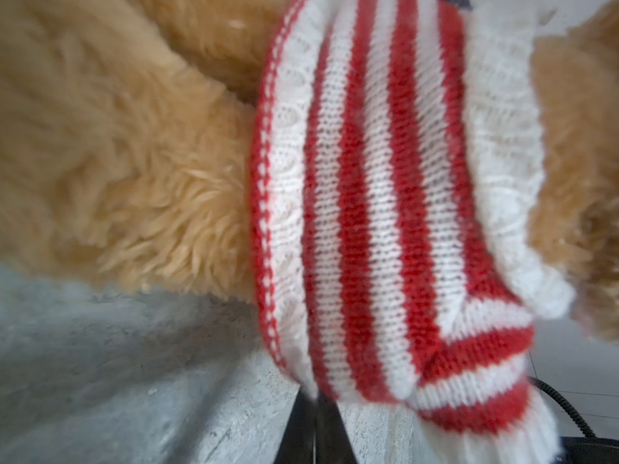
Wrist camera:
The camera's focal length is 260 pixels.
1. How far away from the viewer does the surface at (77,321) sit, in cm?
about 7.9 cm
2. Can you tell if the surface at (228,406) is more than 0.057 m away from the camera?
yep
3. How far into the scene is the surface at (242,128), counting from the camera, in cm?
about 6.4 cm
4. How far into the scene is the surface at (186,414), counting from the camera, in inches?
about 3.6 in
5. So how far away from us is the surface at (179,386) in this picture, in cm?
about 9.3 cm
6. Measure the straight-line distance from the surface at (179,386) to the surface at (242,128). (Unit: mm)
about 87 mm
